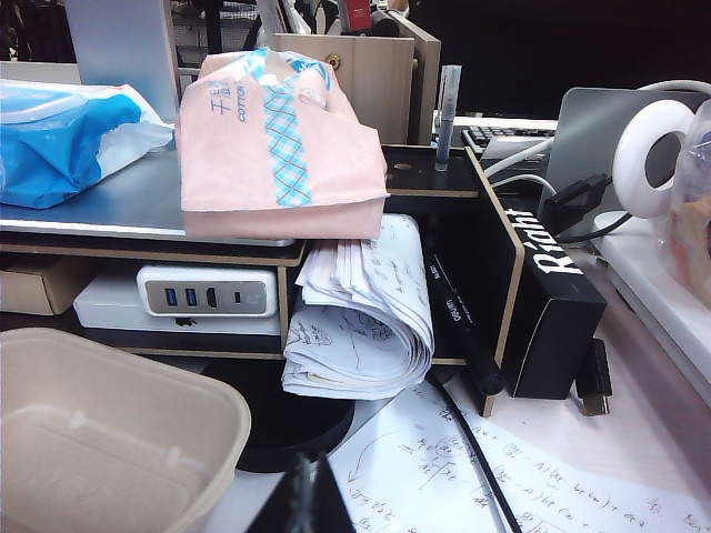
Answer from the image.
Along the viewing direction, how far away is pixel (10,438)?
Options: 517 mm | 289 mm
289 mm
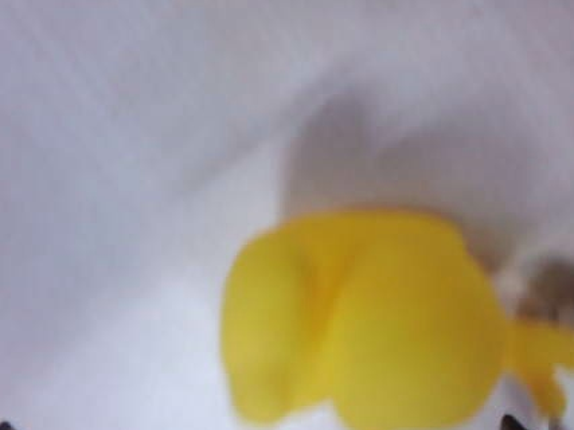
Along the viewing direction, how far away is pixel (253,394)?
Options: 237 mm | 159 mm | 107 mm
107 mm
